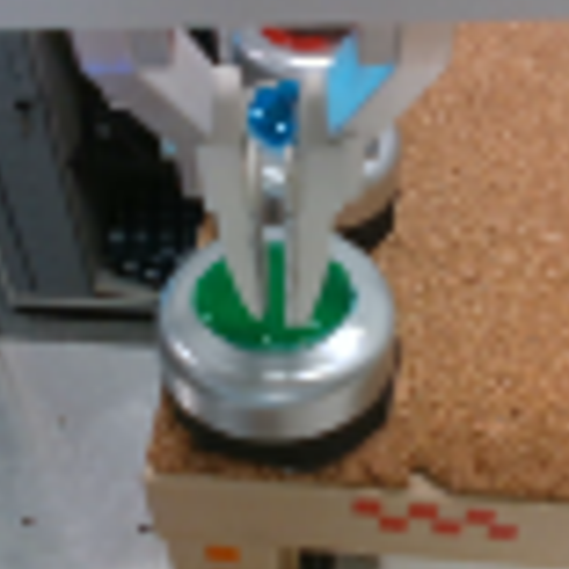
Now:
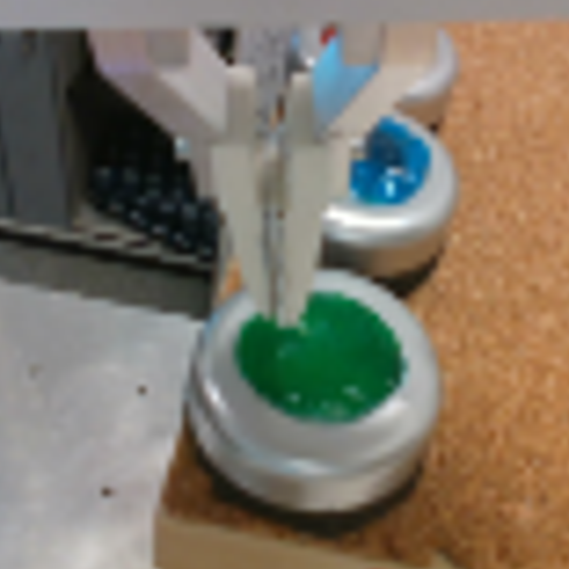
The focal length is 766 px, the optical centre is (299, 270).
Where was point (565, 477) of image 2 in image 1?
[536, 392]
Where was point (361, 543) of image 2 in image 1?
[340, 475]
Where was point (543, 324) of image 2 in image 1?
[504, 259]
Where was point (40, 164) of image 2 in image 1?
[53, 236]
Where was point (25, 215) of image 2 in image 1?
[45, 288]
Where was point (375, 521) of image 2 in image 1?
[352, 451]
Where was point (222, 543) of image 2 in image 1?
[210, 493]
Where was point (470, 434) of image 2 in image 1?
[440, 364]
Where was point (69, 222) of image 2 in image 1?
[89, 289]
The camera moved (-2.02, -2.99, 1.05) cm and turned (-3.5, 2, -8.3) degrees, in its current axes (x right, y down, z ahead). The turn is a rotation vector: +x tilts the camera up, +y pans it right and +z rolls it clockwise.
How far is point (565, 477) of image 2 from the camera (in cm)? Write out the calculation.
In image 1: (536, 392)
Lens distortion: small
Without the rotation = (536, 392) rotated by (3.5, -2, 8.3) degrees = (489, 374)
Disparity in y = 374 − 477 = -103 px
Pixels from centre = 374 − 270 = 104 px
Depth = (focal length × move down − pixels from centre × move ahead) ÷ disparity = (766 × (-2.99) − 104 × 1.05) ÷ (-103) = (-2290.34 − 109.2) ÷ (-103) = -2399.54 ÷ (-103) = 23.3 cm
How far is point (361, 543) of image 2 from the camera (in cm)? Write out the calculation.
In image 1: (340, 475)
Lens distortion: small
Without the rotation = (340, 475) rotated by (3.5, -2, 8.3) degrees = (287, 427)
Disparity in y = 427 − 543 = -116 px
Pixels from centre = 427 − 270 = 157 px
Depth = (focal length × move down − pixels from centre × move ahead) ÷ disparity = (766 × (-2.99) − 157 × 1.05) ÷ (-116) = (-2290.34 − 164.85) ÷ (-116) = -2455.19 ÷ (-116) = 21.2 cm
